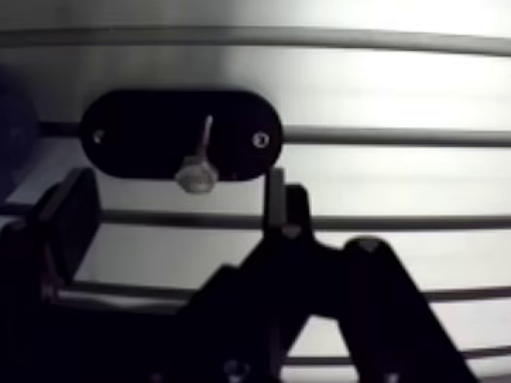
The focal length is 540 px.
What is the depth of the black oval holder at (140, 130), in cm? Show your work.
Real size ≈ 10.5 cm
Edge pixels: (78, 133), (282, 136)
Size in pixels = √((282 − 78)² + (136 − 133)²) = 204 px
Distance from the camera = focal length × real size ÷ size in pixels = 540 × 10.5 ÷ 204 = 27.8 cm
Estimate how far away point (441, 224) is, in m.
0.30
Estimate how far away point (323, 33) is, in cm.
26.7
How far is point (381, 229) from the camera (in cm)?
29.4
